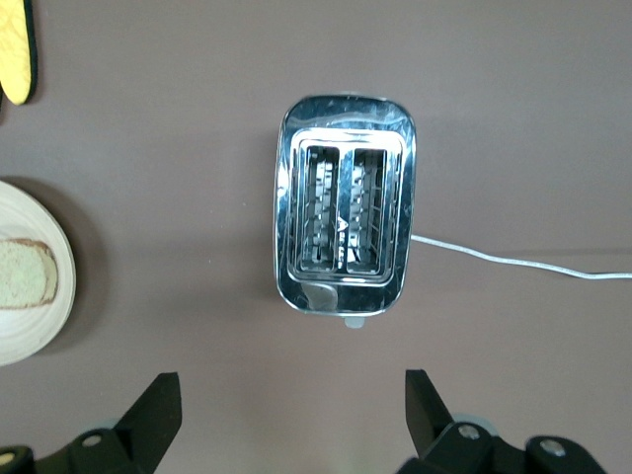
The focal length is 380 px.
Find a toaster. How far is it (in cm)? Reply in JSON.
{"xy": [346, 227], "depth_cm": 42.6}
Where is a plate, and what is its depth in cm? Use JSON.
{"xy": [30, 327], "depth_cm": 61.3}
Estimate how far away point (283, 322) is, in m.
0.632
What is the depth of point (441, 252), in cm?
60.8
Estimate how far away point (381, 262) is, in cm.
43.5
